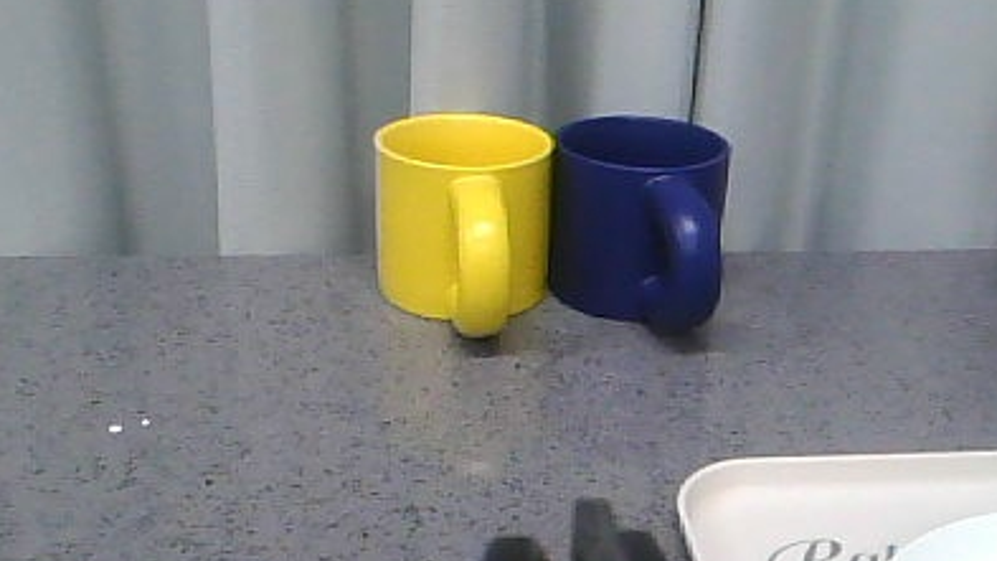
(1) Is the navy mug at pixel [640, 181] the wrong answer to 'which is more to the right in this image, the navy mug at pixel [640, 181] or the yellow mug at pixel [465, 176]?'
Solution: No.
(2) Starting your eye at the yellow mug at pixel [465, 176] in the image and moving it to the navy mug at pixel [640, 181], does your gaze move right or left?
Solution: Right.
